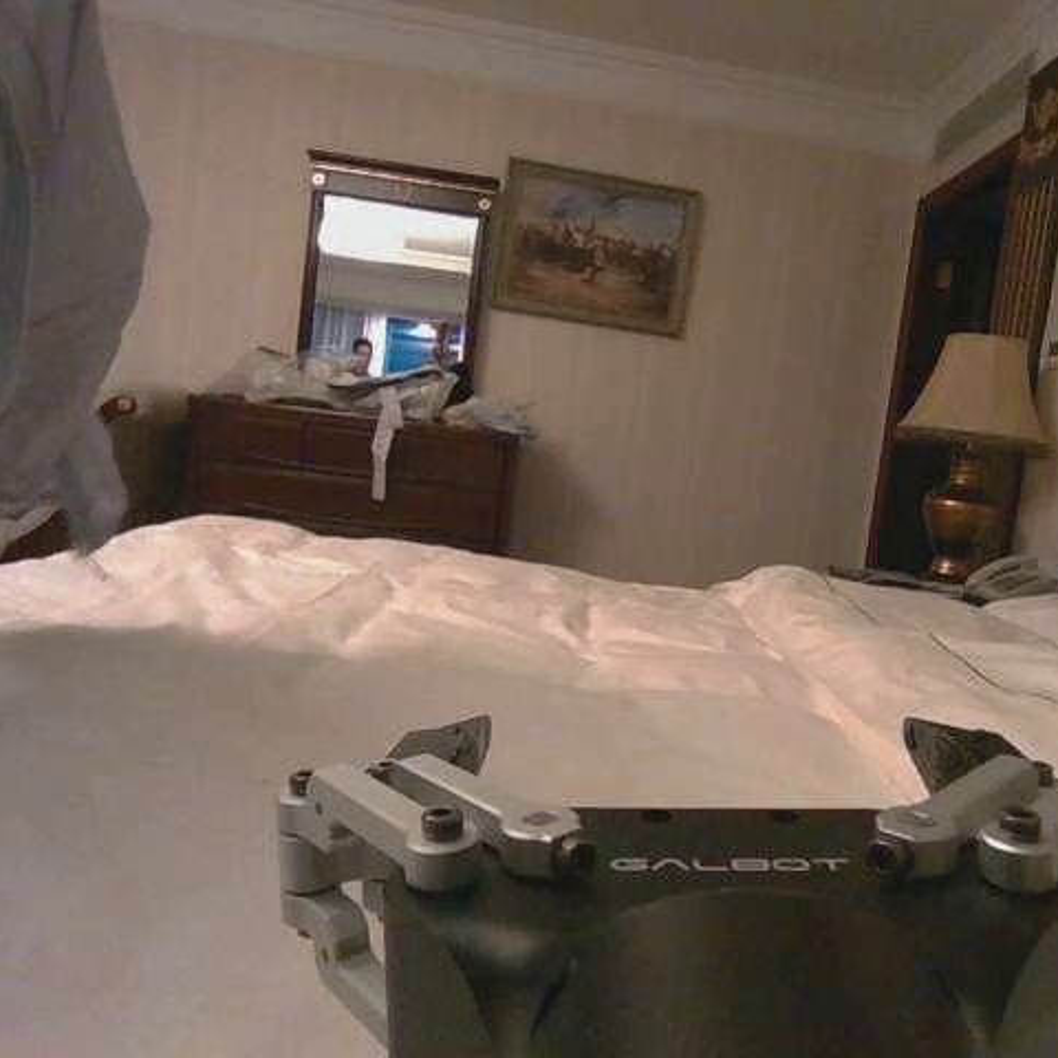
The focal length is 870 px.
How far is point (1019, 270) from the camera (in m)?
2.819
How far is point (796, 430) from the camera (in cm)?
386.1
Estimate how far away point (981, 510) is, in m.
2.513
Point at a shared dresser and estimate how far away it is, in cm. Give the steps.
Location: (294, 463)
Edges: (189, 453), (510, 496)
Apparent size = sqrt((510 - 189)^2 + (496 - 453)^2) = 324 px
Actual size ≈ 115.8 cm
Depth = focal length * actual size / apparent size = 870 * 115.8 / 324 = 310.9 cm
